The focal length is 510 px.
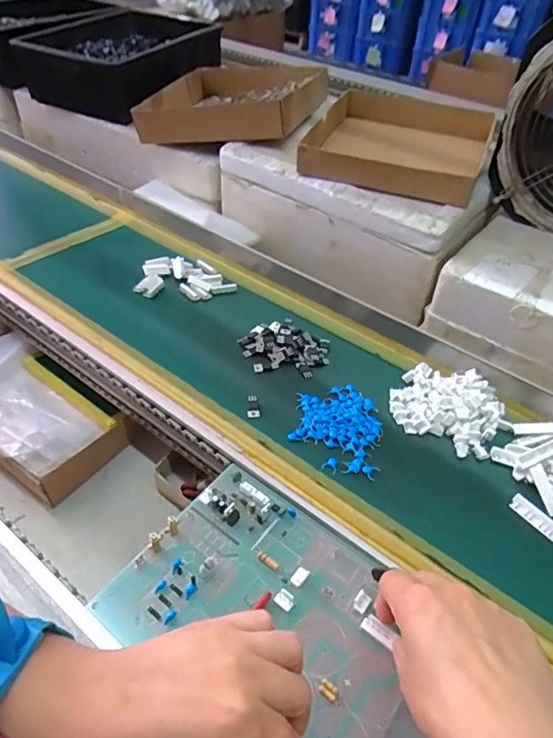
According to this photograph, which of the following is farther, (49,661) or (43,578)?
(43,578)

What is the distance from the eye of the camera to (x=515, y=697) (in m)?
0.216

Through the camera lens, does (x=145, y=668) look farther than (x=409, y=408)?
No

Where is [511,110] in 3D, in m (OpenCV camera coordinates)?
(0.241, -0.266, 0.520)

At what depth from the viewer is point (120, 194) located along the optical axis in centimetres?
65.7

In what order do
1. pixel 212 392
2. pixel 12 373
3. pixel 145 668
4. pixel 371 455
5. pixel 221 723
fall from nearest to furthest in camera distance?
pixel 221 723 → pixel 145 668 → pixel 371 455 → pixel 212 392 → pixel 12 373

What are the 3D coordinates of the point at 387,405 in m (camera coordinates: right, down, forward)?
(0.098, 0.033, 0.447)

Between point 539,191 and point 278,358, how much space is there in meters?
0.349

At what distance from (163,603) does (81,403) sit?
11.30 inches

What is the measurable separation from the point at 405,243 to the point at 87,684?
48.1 centimetres

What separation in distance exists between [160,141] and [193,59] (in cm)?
17.0

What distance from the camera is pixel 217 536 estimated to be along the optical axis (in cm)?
36.6

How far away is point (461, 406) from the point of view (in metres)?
0.436

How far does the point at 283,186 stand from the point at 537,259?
29.8 cm

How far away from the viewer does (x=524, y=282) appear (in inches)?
19.86

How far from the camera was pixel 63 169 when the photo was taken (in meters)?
0.754

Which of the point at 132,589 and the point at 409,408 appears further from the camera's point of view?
the point at 409,408

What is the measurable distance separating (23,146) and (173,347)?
516 mm

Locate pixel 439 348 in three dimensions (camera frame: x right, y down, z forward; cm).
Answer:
(16.2, -2.1, 50.1)

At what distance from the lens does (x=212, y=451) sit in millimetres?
423

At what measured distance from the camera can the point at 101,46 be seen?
80.1cm

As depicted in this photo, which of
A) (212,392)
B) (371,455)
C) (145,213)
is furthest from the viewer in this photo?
(145,213)

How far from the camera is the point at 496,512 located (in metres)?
0.381
